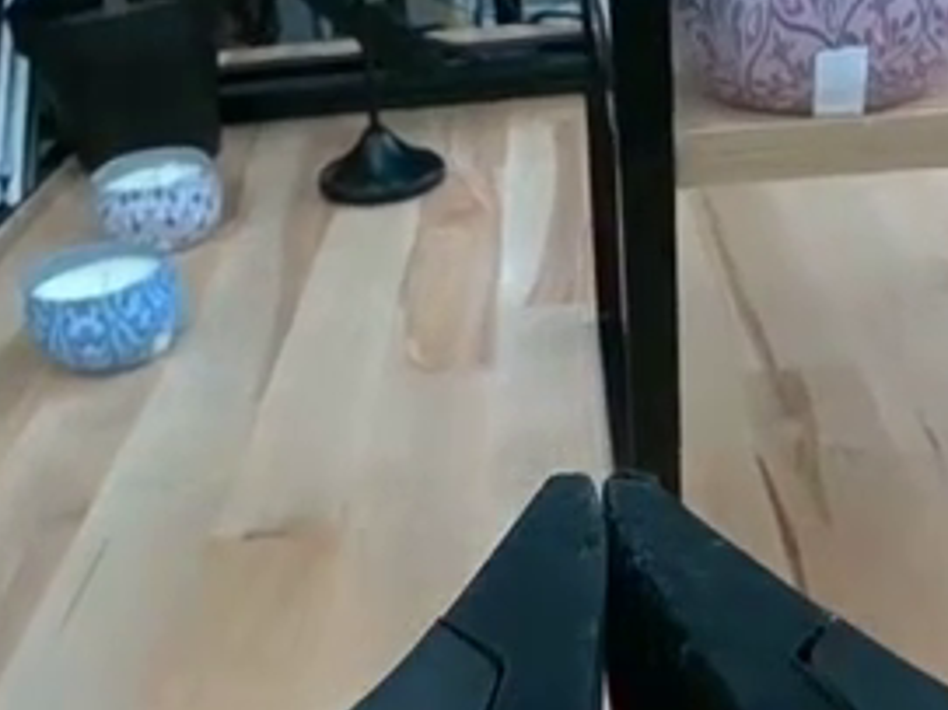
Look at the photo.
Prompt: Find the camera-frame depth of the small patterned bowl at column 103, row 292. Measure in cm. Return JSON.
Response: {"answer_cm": 45.0}

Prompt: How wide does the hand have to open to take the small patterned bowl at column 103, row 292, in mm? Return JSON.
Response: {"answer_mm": 61}

